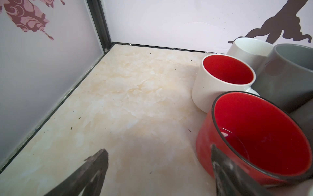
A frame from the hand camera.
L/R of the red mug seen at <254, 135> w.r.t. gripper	Right
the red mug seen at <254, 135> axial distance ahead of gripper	0.05 m
